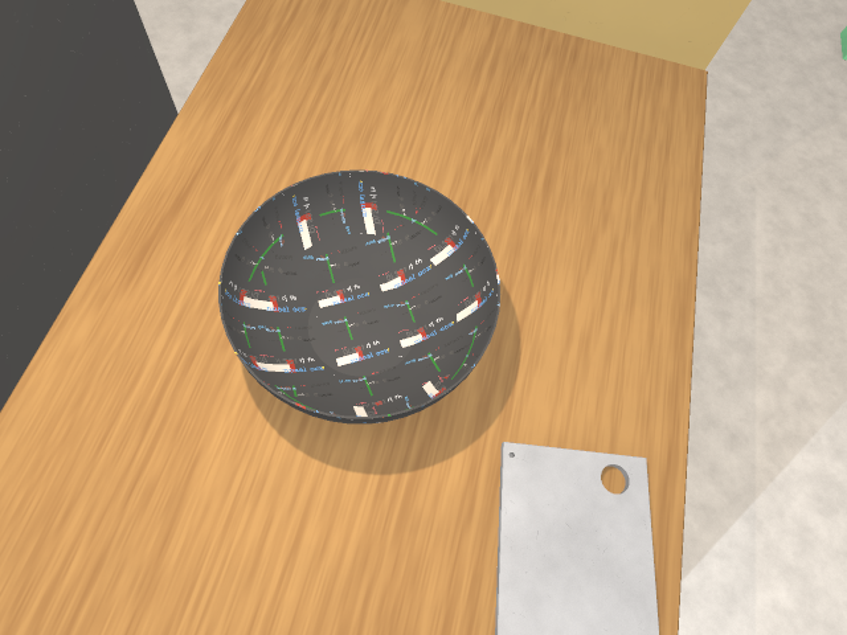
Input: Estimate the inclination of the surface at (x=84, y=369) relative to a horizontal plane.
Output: around 0°
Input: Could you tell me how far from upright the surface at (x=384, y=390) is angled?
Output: around 54°
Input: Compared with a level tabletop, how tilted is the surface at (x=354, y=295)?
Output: around 0°
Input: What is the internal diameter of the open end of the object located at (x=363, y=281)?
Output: around 9 inches
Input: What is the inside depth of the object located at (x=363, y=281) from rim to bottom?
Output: around 3 inches
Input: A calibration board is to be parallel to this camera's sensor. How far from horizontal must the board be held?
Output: around 25°
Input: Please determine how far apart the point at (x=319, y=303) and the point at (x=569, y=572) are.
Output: around 12 inches
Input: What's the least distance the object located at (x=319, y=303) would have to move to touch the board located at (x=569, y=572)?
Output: around 3 inches
